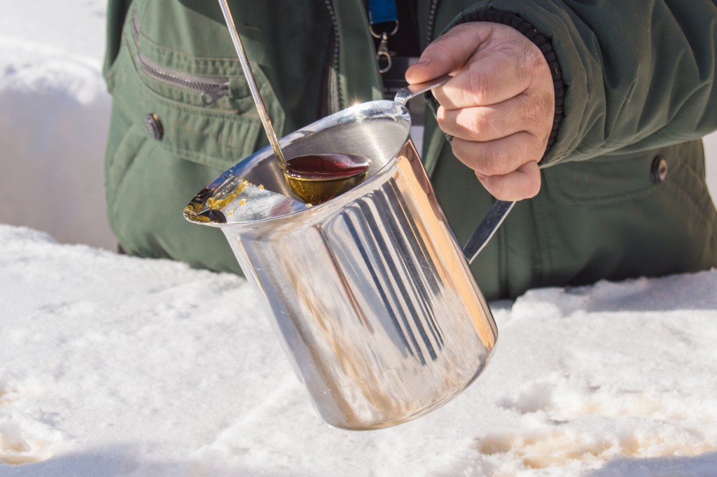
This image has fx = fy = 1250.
How far would I have to move to get from the metal pitcher located at x=360, y=272 to the pitcher handle located at x=497, y=206 in a straight line?
In the real scene, the metal pitcher located at x=360, y=272 and the pitcher handle located at x=497, y=206 are separated by 148 mm, point to point.

Determine whether the spoon bowl is positioned at a distance of less than 1000 mm from the camera. (Y/N)
Y

Depth comparison between the metal pitcher and the jacket zipper located at x=181, y=78: which is farther?
Of the metal pitcher and the jacket zipper located at x=181, y=78, the one sitting further away is the jacket zipper.

From this vantage point, how far off is pixel x=412, y=218?
Looking through the camera, pixel x=412, y=218 is about 663 mm away.

Calculate the distance from the spoon bowl located at x=325, y=175 to the jacket zipper located at x=181, y=78.
The vector from the spoon bowl located at x=325, y=175 to the jacket zipper located at x=181, y=78 has a length of 315 mm.

